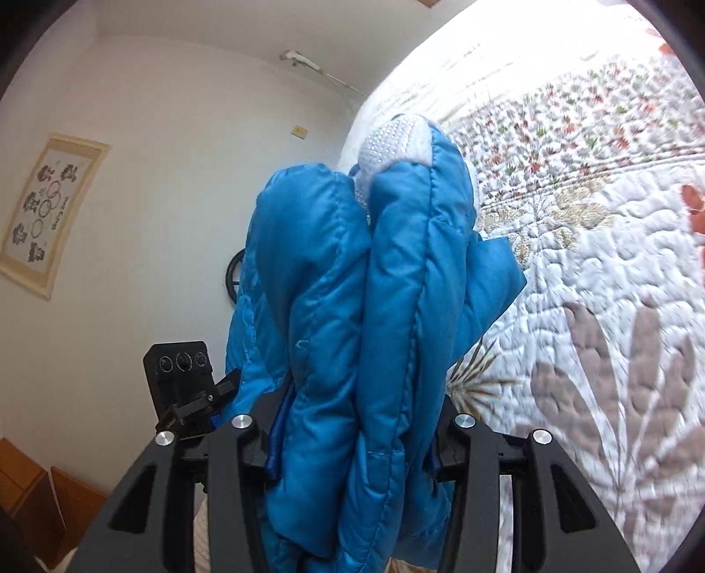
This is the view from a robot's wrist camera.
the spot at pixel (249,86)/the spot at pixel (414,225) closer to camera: The spot at pixel (414,225).
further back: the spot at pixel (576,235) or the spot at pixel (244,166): The spot at pixel (244,166).
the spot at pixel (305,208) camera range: 3 inches.
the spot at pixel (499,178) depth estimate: 9 inches.
